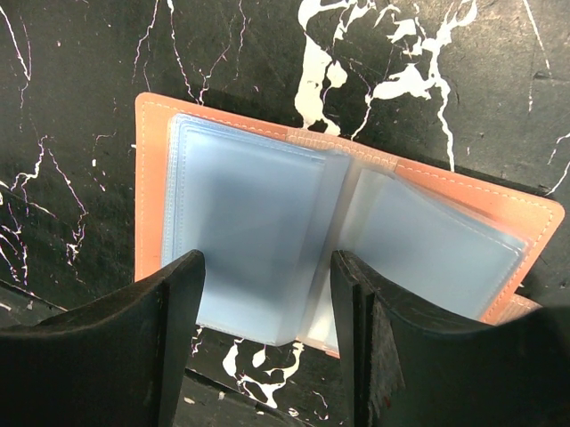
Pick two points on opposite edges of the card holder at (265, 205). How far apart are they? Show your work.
Physical span ≈ 13.5 cm
Edges: (164, 214), (496, 295)
Span in pixels = √((496 - 164)² + (295 - 214)²) = 342 px
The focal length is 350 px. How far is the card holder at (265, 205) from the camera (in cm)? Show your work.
Distance = focal length · physical span / span in pixels = 350 · 13.5 / 342 = 13.8 cm
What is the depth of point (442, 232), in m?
0.130
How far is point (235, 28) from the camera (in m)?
0.127
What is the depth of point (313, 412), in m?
0.200
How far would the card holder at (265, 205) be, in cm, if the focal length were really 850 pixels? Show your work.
Distance = focal length · physical span / span in pixels = 850 · 13.5 / 342 = 33.6 cm
